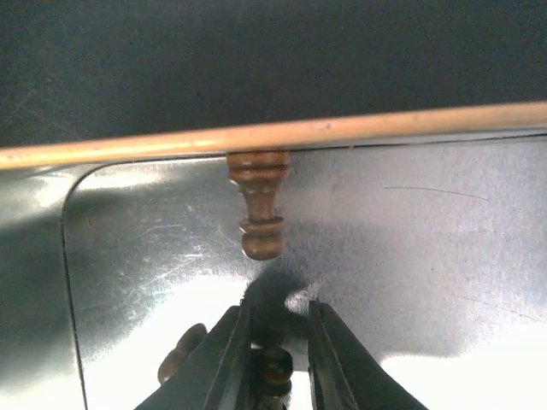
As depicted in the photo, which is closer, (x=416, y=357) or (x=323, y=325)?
(x=323, y=325)

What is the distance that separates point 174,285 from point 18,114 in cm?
7.0

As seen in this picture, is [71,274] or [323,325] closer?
[323,325]

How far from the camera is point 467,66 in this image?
8.8 cm

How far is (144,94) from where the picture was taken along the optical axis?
0.314 feet

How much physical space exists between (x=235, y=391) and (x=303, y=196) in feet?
0.168

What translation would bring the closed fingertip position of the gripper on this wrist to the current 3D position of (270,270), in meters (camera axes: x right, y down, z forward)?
(-0.003, -0.015, 0.001)

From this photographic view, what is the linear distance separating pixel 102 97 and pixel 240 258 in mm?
62

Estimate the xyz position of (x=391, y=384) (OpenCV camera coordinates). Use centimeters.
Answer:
(2.0, 2.9, 5.4)

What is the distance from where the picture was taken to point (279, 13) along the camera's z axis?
3.56 inches

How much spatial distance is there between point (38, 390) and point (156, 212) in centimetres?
7.1

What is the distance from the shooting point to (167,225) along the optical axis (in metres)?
0.097

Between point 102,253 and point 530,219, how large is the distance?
4.75 inches

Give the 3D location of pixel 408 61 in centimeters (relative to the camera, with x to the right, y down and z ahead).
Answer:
(3.7, -3.9, 8.9)

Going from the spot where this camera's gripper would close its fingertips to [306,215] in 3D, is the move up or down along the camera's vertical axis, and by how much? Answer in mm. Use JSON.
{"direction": "up", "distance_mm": 31}

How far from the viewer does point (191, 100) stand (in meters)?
0.095

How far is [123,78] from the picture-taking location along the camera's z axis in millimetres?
96

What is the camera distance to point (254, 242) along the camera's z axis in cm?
8.3

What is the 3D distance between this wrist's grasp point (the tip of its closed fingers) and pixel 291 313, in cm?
0.4

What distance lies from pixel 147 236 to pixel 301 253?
0.148ft

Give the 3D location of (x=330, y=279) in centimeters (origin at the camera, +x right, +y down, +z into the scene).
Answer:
(1.7, 2.1, 9.5)

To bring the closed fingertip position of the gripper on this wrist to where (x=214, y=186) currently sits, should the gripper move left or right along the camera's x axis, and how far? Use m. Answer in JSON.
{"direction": "left", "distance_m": 0.019}

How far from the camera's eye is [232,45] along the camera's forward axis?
92 millimetres

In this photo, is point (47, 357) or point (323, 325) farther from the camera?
point (47, 357)

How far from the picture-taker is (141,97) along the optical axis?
96mm
